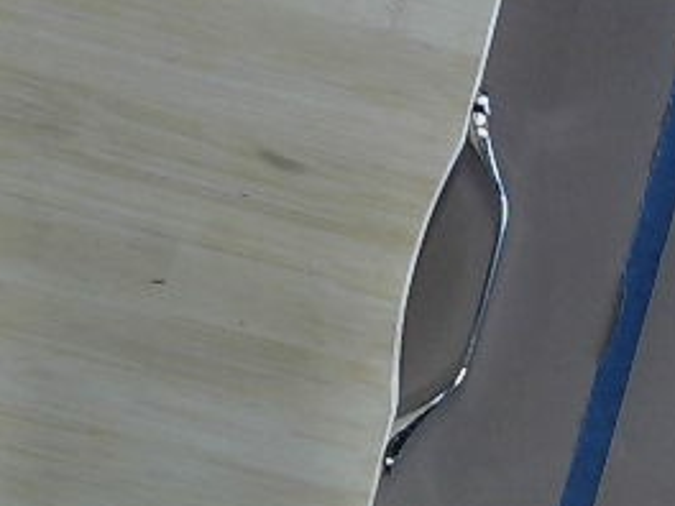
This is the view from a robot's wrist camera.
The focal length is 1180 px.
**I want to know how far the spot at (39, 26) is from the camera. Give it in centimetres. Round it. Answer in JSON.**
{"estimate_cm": 35}

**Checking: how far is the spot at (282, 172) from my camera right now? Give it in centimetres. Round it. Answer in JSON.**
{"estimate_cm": 35}

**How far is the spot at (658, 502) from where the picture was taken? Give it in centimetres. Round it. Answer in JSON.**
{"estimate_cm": 35}

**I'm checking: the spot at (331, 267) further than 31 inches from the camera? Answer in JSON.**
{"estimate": false}

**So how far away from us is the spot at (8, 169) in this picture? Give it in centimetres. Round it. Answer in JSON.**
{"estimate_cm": 36}

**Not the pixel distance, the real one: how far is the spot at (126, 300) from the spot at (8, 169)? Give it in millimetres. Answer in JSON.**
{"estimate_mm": 50}

